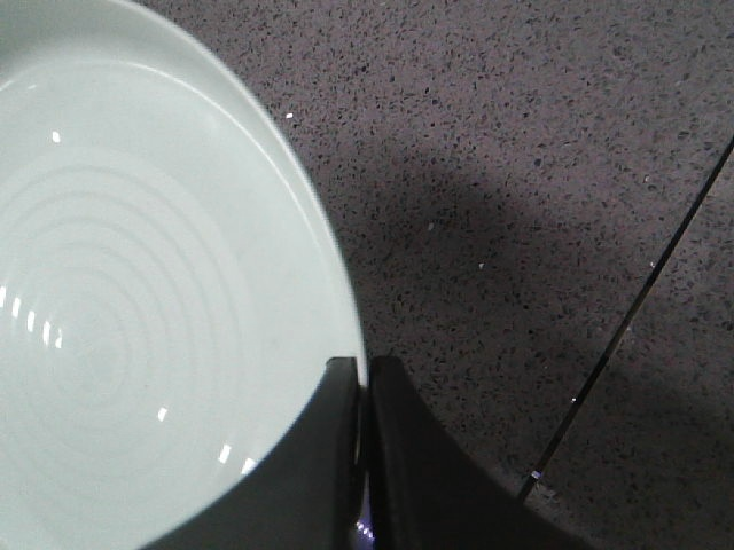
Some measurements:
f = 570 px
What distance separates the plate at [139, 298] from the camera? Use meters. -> ~0.146 m.
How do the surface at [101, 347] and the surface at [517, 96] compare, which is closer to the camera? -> The surface at [101, 347].
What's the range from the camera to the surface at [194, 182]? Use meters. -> ~0.140 m.
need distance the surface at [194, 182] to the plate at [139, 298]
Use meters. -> ~0.034 m.
